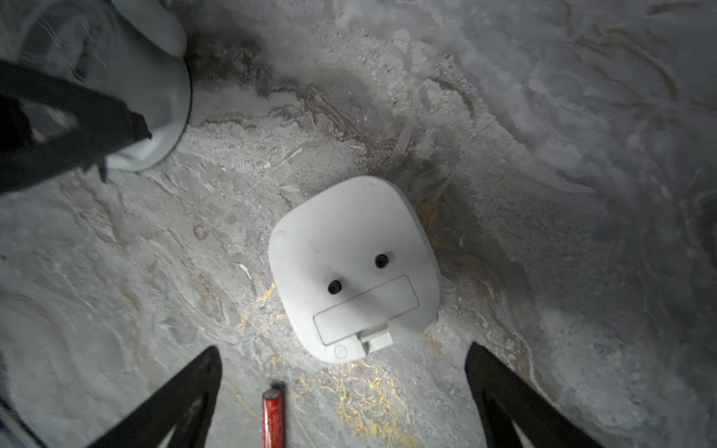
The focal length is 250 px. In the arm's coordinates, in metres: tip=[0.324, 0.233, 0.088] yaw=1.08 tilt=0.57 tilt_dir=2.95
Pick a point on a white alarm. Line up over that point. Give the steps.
White alarm: at (350, 267)
Going straight down, the gripper lands at: (363, 326)
Offset right in the picture ≈ -0.007 m
Offset up in the picture ≈ 0.029 m
Picture right, in the arm's axes = (cos(yaw), sin(yaw)) = (cos(1.08), sin(1.08)) = (0.471, 0.882)
Picture up, in the arm's axes = (-sin(yaw), cos(yaw)) = (-0.882, 0.471)
Move = offset right · picture right + offset up · picture up = -0.007 · (0.471, 0.882) + 0.029 · (-0.882, 0.471) = (-0.029, 0.007) m
Goal = tip + move = (0.324, 0.233) + (-0.029, 0.007) = (0.295, 0.240) m
Distance to move = √((-0.029)² + 0.007²) = 0.030 m
Lined up already (within 0.02 m)? 0.030 ≥ 0.02, so no
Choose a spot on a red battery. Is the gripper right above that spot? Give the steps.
Red battery: at (273, 415)
Going straight down, the gripper lands at: (363, 326)
Offset right in the picture ≈ -0.066 m
Offset up in the picture ≈ -0.070 m
Picture right, in the arm's axes = (cos(yaw), sin(yaw)) = (cos(1.08), sin(1.08)) = (0.471, 0.882)
Picture up, in the arm's axes = (-sin(yaw), cos(yaw)) = (-0.882, 0.471)
Move = offset right · picture right + offset up · picture up = -0.066 · (0.471, 0.882) + (-0.070) · (-0.882, 0.471) = (0.031, -0.091) m
Goal = tip + move = (0.324, 0.233) + (0.031, -0.091) = (0.355, 0.142) m
Distance to move = √(0.031² + (-0.091)²) = 0.096 m
Lined up (within 0.02 m)? 0.096 ≥ 0.02, so no
